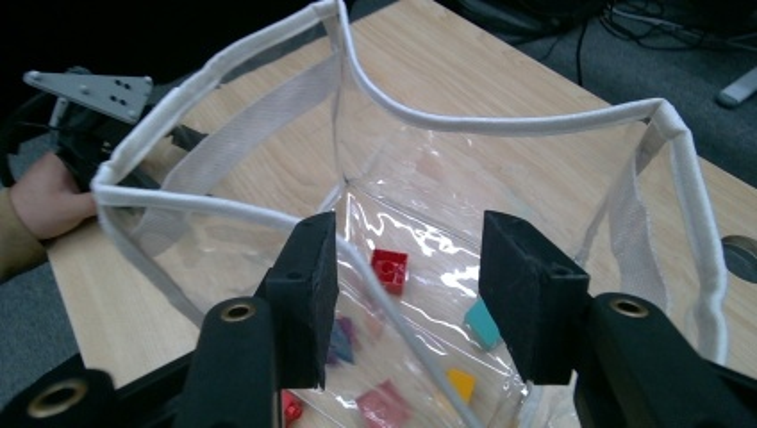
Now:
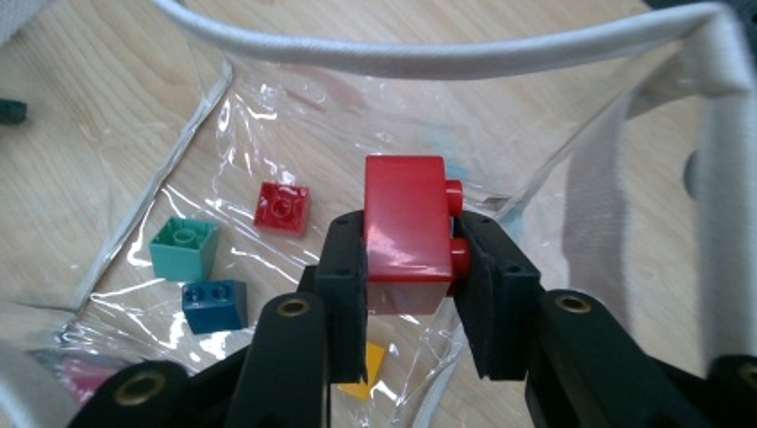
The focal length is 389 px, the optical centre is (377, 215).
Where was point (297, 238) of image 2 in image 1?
[398, 293]
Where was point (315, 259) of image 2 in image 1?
[411, 308]
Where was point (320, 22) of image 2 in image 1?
[411, 146]
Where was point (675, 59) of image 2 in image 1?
[652, 126]
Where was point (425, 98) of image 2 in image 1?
[492, 197]
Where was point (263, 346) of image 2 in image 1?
on the gripper
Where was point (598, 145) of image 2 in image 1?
[624, 182]
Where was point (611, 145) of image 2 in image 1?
[631, 179]
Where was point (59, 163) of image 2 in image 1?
[223, 235]
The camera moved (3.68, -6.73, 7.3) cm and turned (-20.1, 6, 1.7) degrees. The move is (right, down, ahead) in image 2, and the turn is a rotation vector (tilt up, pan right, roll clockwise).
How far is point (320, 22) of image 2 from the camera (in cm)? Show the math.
Match in image 1: (411, 146)
Lens distortion: small
With the camera's turn undone = (411, 146) rotated by (20.1, -6, -1.7) degrees = (367, -11)
Shift in x = 367 - 320 = 47 px
Pixels from centre = 367 - 377 = -10 px
Depth = (focal length * move right - pixels from centre * move ahead) / shift = (389 * 3.68 - (-10) * 7.3) / 47 = (1431.52 - (-73)) / 47 = 1504.52 / 47 = 32.0 cm
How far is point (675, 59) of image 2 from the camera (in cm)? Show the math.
Match in image 1: (652, 126)
Lens distortion: small
With the camera's turn undone = (652, 126) rotated by (20.1, -6, -1.7) degrees = (627, -33)
Shift in y = -33 - 59 = -92 px
Pixels from centre = -33 - 215 = -248 px
Depth = (focal length * move down - pixels from centre * move ahead) / shift = (389 * (-6.73) - (-248) * 7.3) / (-92) = (-2617.97 - (-1810.4)) / (-92) = -807.57 / (-92) = 8.8 cm
